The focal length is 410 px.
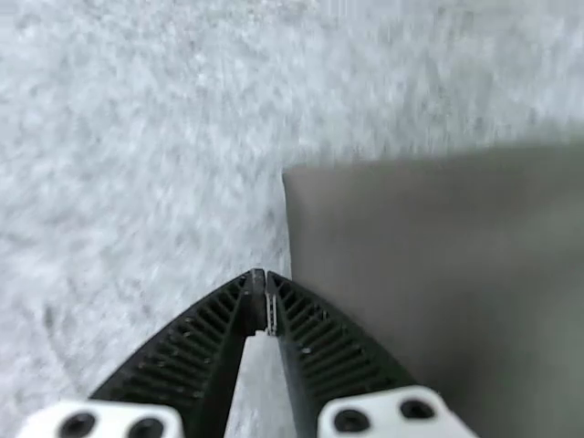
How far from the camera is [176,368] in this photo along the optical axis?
87mm

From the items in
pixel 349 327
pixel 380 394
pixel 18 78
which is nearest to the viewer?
pixel 380 394

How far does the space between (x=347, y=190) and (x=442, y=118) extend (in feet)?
0.140

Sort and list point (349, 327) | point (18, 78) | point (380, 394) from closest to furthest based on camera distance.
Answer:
1. point (380, 394)
2. point (349, 327)
3. point (18, 78)

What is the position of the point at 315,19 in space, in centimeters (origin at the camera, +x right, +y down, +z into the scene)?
(1.1, -6.5, 14.0)

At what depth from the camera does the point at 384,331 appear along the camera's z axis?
0.141m

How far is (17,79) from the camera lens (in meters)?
0.136

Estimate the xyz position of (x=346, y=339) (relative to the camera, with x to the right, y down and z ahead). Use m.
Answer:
(0.015, 0.029, 0.095)

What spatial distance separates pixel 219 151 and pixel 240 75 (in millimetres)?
26

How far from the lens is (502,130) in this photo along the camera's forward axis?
146mm

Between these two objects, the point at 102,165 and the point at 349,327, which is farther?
the point at 102,165

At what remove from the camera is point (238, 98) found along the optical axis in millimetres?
142

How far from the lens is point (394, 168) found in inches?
5.57

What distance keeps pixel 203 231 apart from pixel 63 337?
0.196 feet

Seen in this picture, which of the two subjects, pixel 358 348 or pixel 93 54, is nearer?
pixel 358 348

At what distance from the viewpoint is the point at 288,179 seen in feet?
0.472

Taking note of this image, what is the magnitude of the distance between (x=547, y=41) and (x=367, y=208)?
86mm

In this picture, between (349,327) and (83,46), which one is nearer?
(349,327)

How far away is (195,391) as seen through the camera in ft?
0.266

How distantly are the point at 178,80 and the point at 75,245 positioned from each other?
2.56 inches

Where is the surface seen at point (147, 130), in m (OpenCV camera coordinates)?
(-0.045, -0.028, 0.141)

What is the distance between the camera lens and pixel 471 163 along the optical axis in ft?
0.461

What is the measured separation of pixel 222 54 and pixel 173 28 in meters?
0.018
